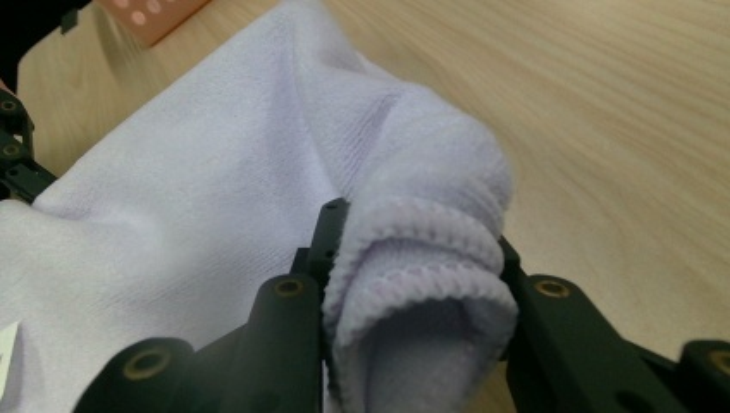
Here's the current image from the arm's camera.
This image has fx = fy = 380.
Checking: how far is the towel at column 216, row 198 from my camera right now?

0.154 metres

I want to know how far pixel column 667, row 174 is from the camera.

0.123 metres

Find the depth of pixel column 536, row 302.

0.069 metres

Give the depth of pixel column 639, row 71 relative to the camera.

0.143 metres

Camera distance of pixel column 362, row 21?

0.221 metres

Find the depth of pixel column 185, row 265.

0.140 metres

